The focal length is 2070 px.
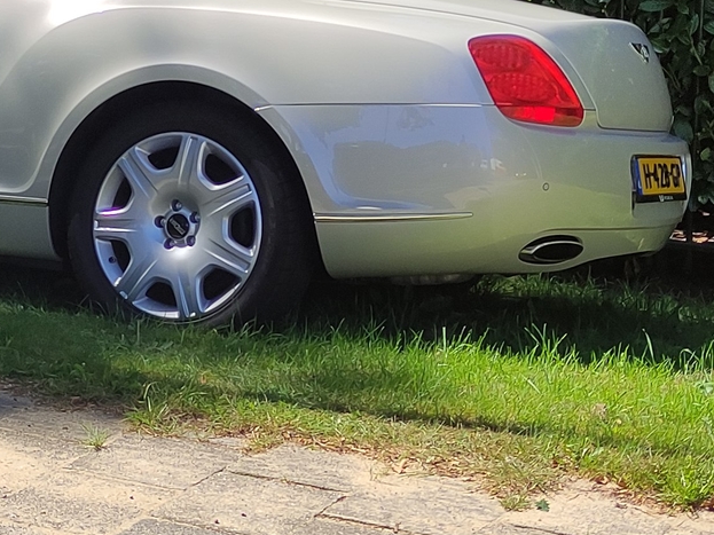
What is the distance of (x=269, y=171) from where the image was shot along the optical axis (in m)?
5.89

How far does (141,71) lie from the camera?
598 cm

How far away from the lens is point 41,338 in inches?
224

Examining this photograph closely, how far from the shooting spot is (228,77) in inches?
231

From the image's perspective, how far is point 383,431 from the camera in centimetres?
507

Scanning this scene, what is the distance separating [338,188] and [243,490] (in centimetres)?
138

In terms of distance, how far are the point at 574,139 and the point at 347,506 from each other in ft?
5.57

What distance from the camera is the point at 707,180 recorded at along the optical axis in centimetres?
764

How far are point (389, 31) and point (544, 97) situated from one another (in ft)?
1.53

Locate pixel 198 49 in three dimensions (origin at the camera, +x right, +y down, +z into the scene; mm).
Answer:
(-456, -628, 5927)

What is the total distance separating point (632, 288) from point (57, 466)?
3.35m

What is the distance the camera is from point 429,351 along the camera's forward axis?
5.90 metres

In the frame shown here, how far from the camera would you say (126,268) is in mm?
6145

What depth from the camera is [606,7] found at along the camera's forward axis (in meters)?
7.69

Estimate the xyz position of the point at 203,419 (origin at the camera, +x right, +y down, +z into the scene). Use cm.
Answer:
(-38, 38, 515)

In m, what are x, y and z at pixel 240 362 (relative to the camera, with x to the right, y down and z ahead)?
(-0.32, 0.26, 5.58)

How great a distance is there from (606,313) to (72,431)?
2.43 metres
